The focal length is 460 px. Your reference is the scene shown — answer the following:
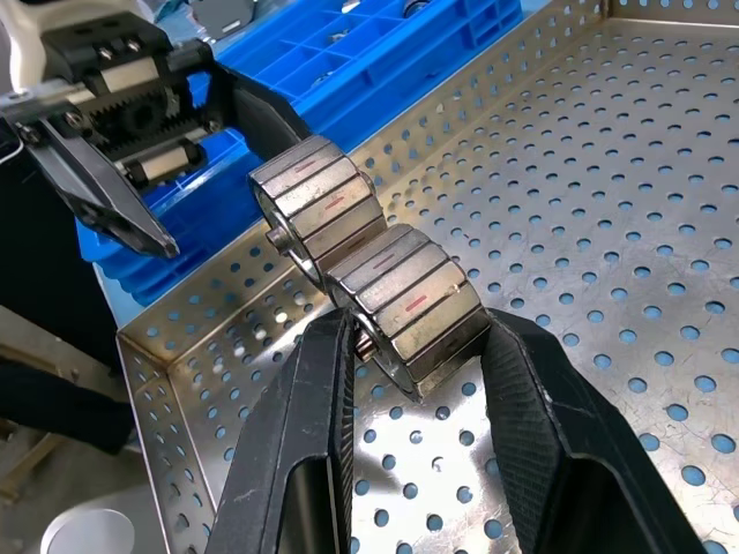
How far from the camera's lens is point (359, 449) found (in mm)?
187

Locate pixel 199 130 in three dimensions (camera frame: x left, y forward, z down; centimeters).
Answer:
(6.6, 17.8, -6.0)

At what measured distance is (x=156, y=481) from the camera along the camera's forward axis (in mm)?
186

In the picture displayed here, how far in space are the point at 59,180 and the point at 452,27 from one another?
27.0 cm

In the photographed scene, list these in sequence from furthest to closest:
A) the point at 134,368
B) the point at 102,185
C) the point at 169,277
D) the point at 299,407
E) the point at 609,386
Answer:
the point at 169,277, the point at 134,368, the point at 609,386, the point at 102,185, the point at 299,407

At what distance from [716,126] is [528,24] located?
0.418ft

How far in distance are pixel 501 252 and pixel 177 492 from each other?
0.603 feet

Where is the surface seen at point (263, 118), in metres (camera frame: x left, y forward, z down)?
(0.035, 0.155, -0.056)

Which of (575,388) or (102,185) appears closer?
(575,388)

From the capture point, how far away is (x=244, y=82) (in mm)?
161

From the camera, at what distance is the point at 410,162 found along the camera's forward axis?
290 millimetres

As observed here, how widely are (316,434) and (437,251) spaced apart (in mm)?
52

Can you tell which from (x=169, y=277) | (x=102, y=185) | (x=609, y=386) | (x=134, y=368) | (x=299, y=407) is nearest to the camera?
(x=299, y=407)

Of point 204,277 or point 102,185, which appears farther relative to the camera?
point 204,277

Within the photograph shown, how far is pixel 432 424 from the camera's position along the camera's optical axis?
0.596 feet

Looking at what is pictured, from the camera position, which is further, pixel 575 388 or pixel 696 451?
pixel 696 451

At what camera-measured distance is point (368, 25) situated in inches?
15.29

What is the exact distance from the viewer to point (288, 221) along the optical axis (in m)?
0.11

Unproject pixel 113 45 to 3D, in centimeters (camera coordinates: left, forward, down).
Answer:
(8.1, 14.3, -7.6)

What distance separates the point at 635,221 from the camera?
0.671 ft

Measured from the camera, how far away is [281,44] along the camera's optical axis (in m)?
0.46

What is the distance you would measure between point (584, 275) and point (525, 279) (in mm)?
25

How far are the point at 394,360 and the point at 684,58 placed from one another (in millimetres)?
276
